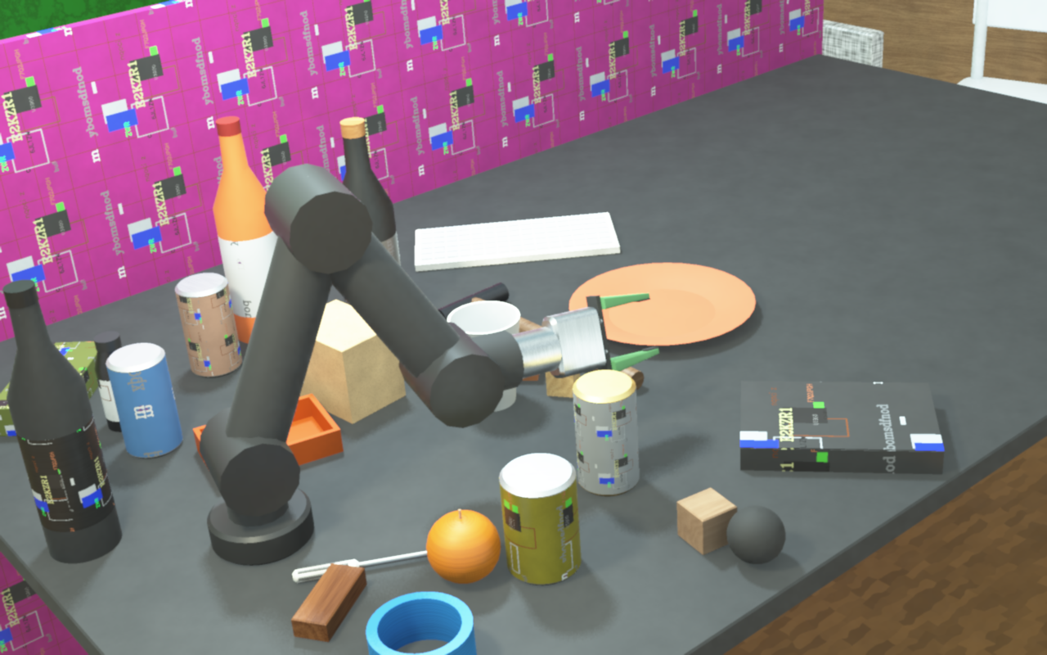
- What's the minimum gripper opening that fits around the ball?
A: 0.05 meters
B: 0.09 meters
- A
- Give the 3D distance separating the cube at (704, 520) and the ball at (756, 535).
A: 0.11 meters
B: 0.03 meters
C: 0.01 meters
D: 0.06 meters
- D
- Give me a length estimate for the bottle at (58, 439).
A: 0.20 meters
B: 0.75 meters
C: 0.48 meters
D: 0.31 meters
- D
- Along whichever side is longest, how long is the can at (541, 518)?
A: 0.27 meters
B: 0.13 meters
C: 0.18 meters
- B
- What's the 3D distance the can at (541, 518) to the bottle at (58, 439)?
A: 0.83 meters
B: 1.42 meters
C: 0.49 meters
- C
- Grasp planning: width of the bottle at (58, 439)?
A: 0.13 meters
B: 0.07 meters
- B
